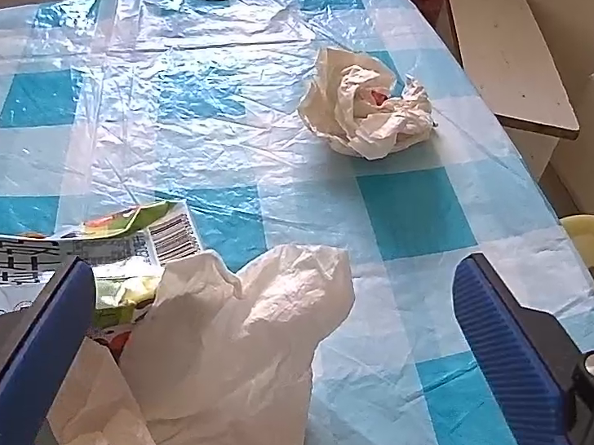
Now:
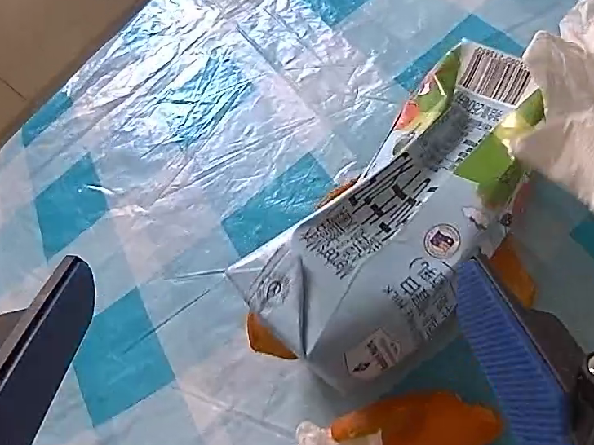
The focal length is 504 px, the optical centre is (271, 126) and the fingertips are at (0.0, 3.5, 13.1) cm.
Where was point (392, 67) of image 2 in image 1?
[163, 181]
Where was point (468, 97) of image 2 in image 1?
[145, 242]
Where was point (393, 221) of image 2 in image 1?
[13, 277]
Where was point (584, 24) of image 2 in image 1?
[290, 267]
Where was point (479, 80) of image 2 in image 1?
[162, 237]
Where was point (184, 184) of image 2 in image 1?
out of view
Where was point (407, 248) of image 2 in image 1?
[3, 299]
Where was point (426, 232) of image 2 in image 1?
[23, 300]
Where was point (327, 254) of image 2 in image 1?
out of view
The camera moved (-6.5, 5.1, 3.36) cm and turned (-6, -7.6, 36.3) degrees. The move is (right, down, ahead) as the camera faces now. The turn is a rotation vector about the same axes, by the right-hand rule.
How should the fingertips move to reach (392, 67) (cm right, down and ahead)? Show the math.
Same point in image 1: (163, 181)
Lens distortion: small
Corrected for the turn = (163, 181) rotated by (6, 7.6, -36.3) degrees = (264, 163)
Parallax in x = 264 - 392 = -128 px
Pixels from centre = 264 - 271 = -7 px
Depth = (focal length * move right - pixels from centre * move ahead) / parallax = (504 * (-6.5) - (-7) * 3.36) / (-128) = (-3276 - (-23.52)) / (-128) = -3252.48 / (-128) = 25.4 cm
Right of the camera ≈ 6.3 cm
Down from the camera ≈ -3.1 cm
From the fingertips = (right, down, depth) - fingertips = (6.3, -3.1, 25.4) - (0.0, 3.5, 13.1) = (6.3, -6.6, 12.3) cm
Between the fingers? no
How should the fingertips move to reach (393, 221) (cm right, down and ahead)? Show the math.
Same point in image 1: (13, 277)
Lens distortion: too large to triangulate
Depth by eye ≈ 14.8 cm
Right of the camera ≈ 3.7 cm
Down from the camera ≈ 2.9 cm
From the fingertips = (right, down, depth) - fingertips = (3.7, 2.9, 14.8) - (0.0, 3.5, 13.1) = (3.7, -0.6, 1.7) cm
Between the fingers? no
